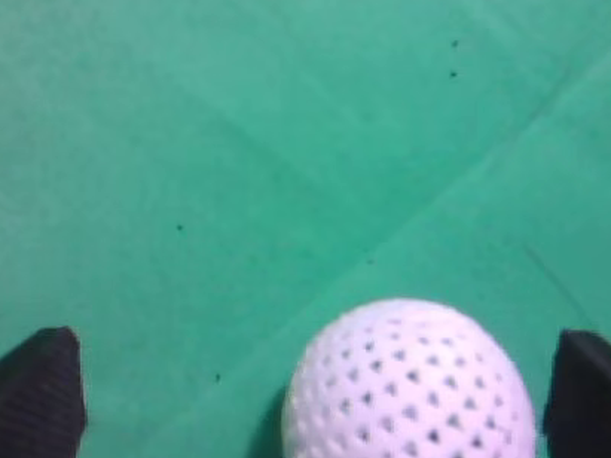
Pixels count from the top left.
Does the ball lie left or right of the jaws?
right
